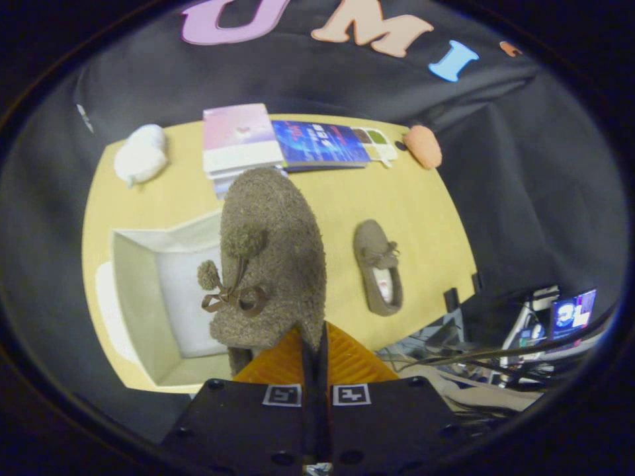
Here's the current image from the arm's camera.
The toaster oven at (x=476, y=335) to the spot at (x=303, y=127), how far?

I can't answer that: there isn't a toaster oven in the photo.

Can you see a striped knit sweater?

no

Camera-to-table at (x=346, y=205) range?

Close to 53.2 centimeters.

